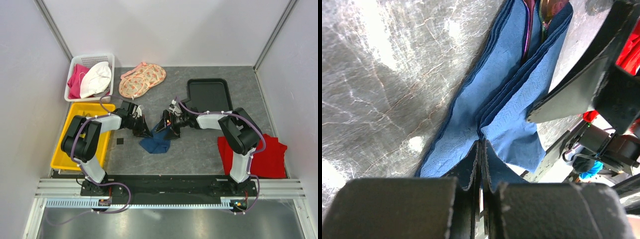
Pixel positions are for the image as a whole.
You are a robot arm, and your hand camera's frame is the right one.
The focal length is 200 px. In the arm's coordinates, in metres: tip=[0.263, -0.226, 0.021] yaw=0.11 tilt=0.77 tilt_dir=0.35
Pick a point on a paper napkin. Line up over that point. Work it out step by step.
Paper napkin: pixel (503, 95)
Spot straight below the gripper: (471, 136)
Offset right in the picture ≈ 0.028 m
Offset up in the picture ≈ 0.029 m
Picture right, in the arm's axes = (cos(yaw), sin(yaw)) = (cos(0.11), sin(0.11)) = (0.994, 0.110)
Picture up, in the arm's axes = (-sin(yaw), cos(yaw)) = (-0.110, 0.994)
Move = offset right * picture right + offset up * picture up = 0.028 * (0.994, 0.110) + 0.029 * (-0.110, 0.994) = (0.025, 0.032) m
Goal = tip + move = (0.263, -0.226) + (0.025, 0.032) = (0.288, -0.194) m
Distance to move = sqrt(0.025^2 + 0.032^2) = 0.041 m
Already lined up (within 0.02 m)? 0.041 >= 0.02, so no
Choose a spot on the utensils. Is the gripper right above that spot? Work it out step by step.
Utensils: pixel (546, 16)
Spot straight below the gripper: (471, 136)
Offset right in the picture ≈ 0.078 m
Offset up in the picture ≈ 0.075 m
Picture right, in the arm's axes = (cos(yaw), sin(yaw)) = (cos(0.11), sin(0.11)) = (0.994, 0.110)
Picture up, in the arm's axes = (-sin(yaw), cos(yaw)) = (-0.110, 0.994)
Move = offset right * picture right + offset up * picture up = 0.078 * (0.994, 0.110) + 0.075 * (-0.110, 0.994) = (0.069, 0.083) m
Goal = tip + move = (0.263, -0.226) + (0.069, 0.083) = (0.332, -0.143) m
Distance to move = sqrt(0.069^2 + 0.083^2) = 0.108 m
Lined up (within 0.02 m)? 0.108 >= 0.02, so no
